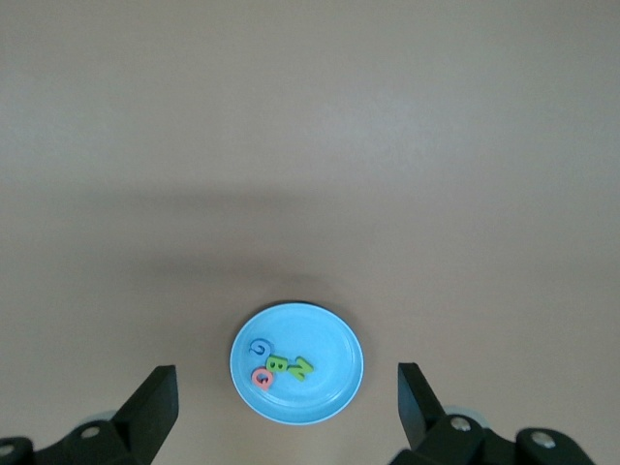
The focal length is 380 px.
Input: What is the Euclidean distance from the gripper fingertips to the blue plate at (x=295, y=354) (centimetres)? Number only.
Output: 42.5
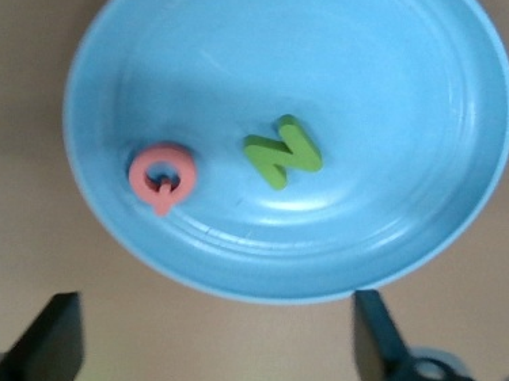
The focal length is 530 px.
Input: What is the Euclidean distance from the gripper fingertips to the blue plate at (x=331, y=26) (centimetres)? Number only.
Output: 12.5
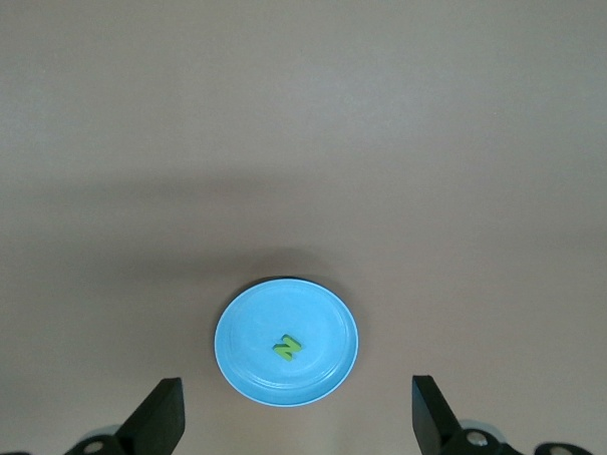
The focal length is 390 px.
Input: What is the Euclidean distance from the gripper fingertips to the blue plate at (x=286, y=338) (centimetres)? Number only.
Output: 39.3
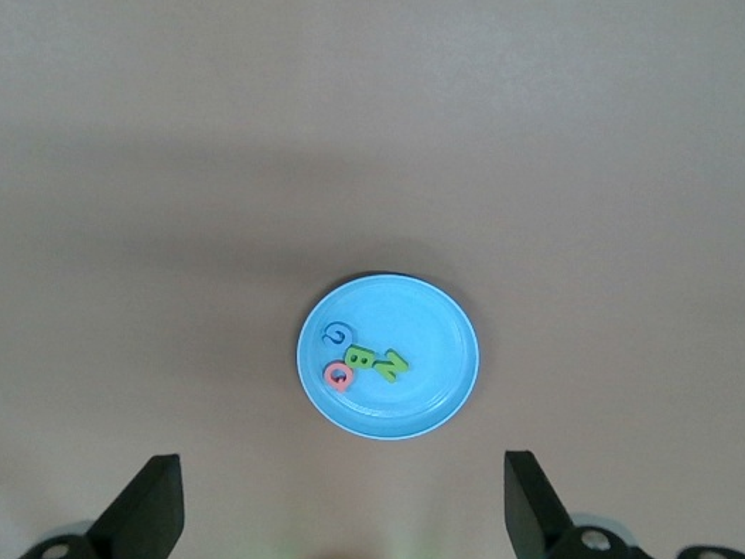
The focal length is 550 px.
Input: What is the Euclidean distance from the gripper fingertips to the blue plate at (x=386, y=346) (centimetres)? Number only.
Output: 45.0
